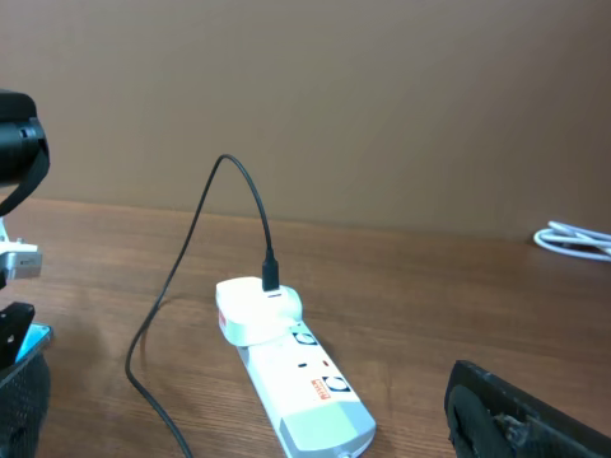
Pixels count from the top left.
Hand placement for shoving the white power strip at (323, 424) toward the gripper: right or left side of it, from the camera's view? Right
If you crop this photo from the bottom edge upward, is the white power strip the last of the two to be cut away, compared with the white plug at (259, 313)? No
